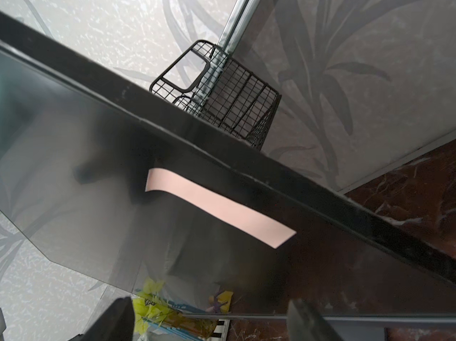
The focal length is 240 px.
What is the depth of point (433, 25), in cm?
32.4
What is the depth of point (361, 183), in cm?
51.8
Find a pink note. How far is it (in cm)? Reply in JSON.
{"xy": [263, 227], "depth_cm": 12.7}
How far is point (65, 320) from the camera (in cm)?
77.8
